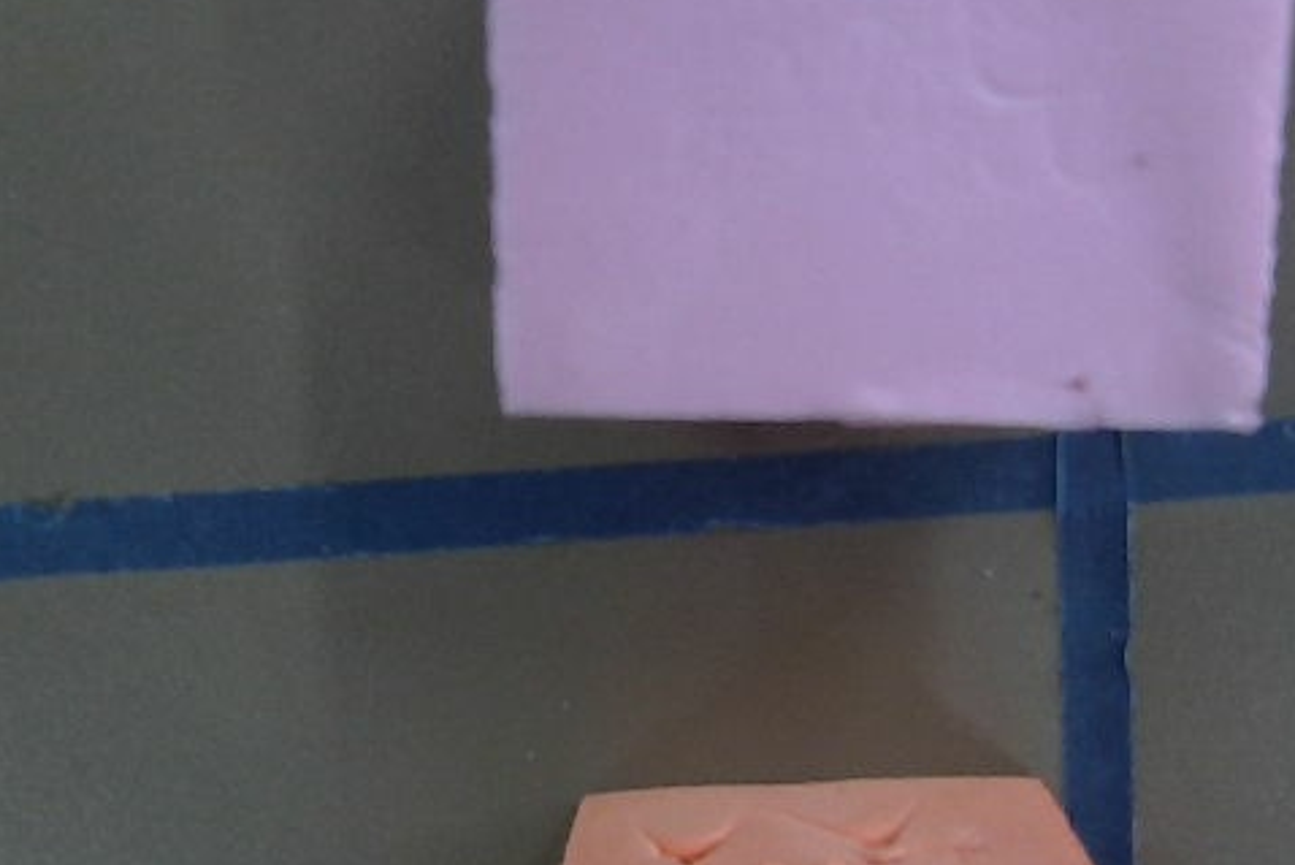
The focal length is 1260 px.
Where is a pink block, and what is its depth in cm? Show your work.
Position in the image: (887, 104)
Opposite edges: (497, 117), (1282, 117)
Apparent size = 1282 - 497 = 785 px
Real size: about 6.2 cm
Depth = focal length * real size / apparent size = 1260 * 6.2 / 785 = 10.0 cm
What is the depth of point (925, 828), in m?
0.151
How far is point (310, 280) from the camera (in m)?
0.156
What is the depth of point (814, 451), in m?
0.162
